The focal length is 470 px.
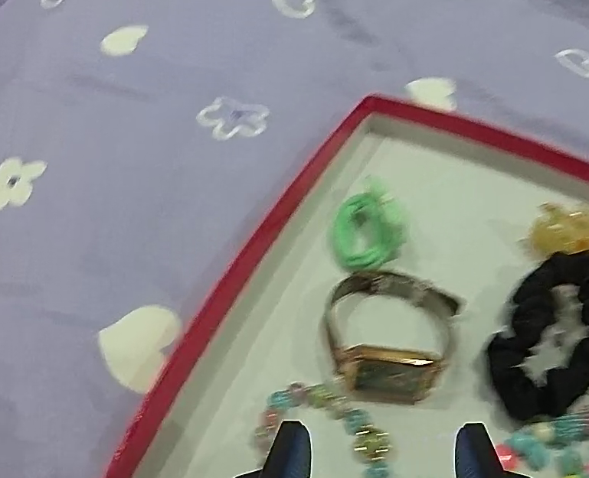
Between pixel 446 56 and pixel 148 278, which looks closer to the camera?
pixel 148 278

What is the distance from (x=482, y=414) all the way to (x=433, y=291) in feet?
0.197

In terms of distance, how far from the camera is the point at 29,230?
0.760 feet

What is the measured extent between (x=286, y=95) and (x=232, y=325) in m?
0.170

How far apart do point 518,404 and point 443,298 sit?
2.34 inches

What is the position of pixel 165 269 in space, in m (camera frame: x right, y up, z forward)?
(-0.061, -0.013, 0.218)

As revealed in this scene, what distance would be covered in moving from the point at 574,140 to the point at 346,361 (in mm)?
250

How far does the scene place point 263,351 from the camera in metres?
0.197

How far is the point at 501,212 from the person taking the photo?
0.255 meters

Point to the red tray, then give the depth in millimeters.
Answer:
(190, 340), 176 millimeters

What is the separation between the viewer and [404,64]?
338 millimetres

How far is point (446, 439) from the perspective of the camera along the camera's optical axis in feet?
0.549

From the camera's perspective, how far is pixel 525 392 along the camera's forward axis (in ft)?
0.535

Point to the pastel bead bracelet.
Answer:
(374, 470)

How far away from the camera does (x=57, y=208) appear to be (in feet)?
0.792

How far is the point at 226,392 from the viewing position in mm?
184

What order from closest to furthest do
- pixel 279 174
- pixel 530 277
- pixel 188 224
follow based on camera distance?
1. pixel 530 277
2. pixel 188 224
3. pixel 279 174

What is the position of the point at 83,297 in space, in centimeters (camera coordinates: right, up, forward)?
(-10.0, -2.3, 20.7)

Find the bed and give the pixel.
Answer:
[112,66]

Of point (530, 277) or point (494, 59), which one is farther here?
point (494, 59)
